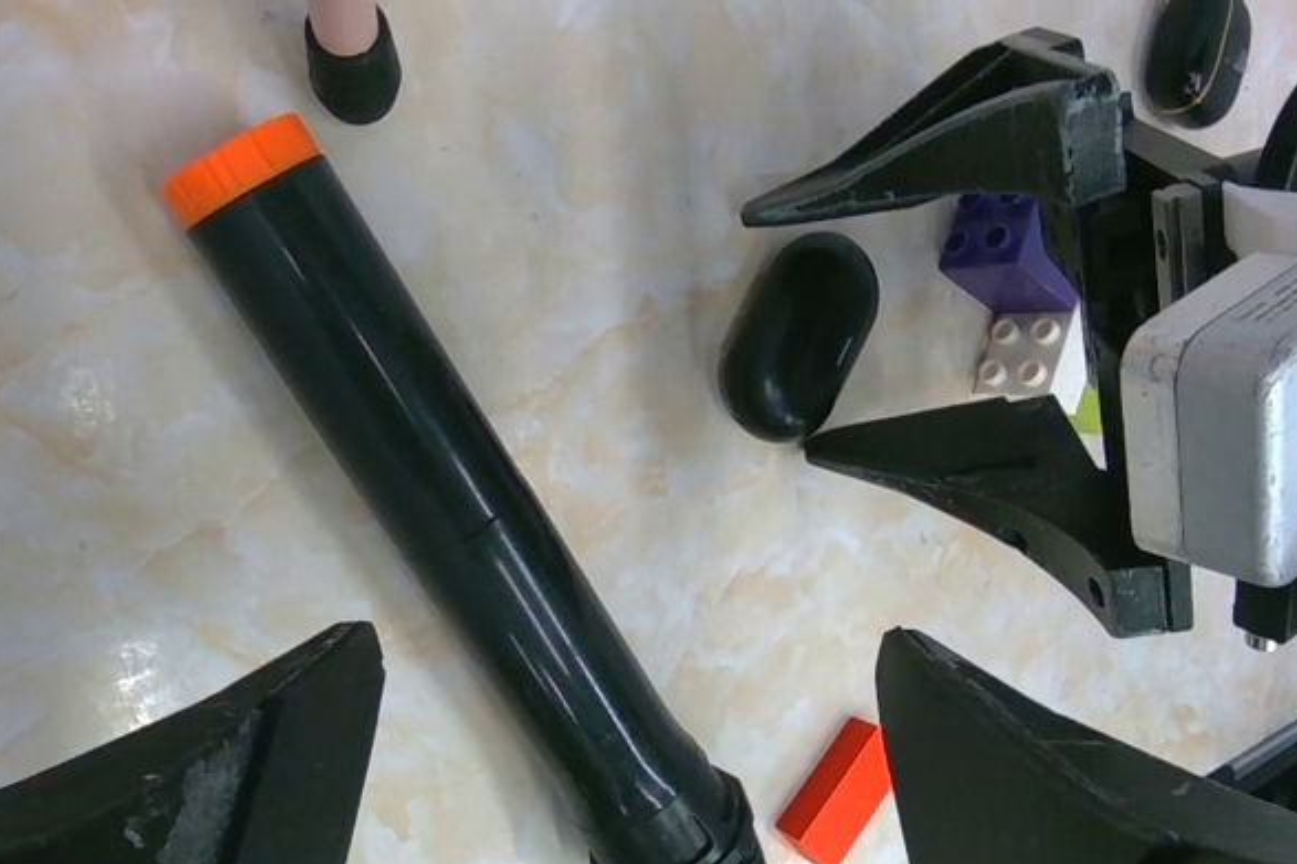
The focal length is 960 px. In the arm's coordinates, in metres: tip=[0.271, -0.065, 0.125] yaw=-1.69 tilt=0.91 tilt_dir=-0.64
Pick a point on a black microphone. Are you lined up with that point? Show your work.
Black microphone: at (270, 219)
Spot straight below the gripper: (421, 576)
Error right in the picture ≈ -0.033 m
Error up in the picture ≈ 0.076 m
Picture right, in the arm's axes = (cos(yaw), sin(yaw)) = (cos(-1.69), sin(-1.69)) = (-0.119, -0.993)
Picture up, in the arm's axes = (-sin(yaw), cos(yaw)) = (0.993, -0.119)
Move = error right · picture right + error up · picture up = -0.033 · (-0.119, -0.993) + 0.076 · (0.993, -0.119) = (0.079, 0.024) m
New position = tip + move = (0.271, -0.065) + (0.079, 0.024) = (0.350, -0.041) m
Distance to move = √(0.079² + 0.024²) = 0.083 m
Lined up (within 0.02 m)? 0.083 ≥ 0.02, so no
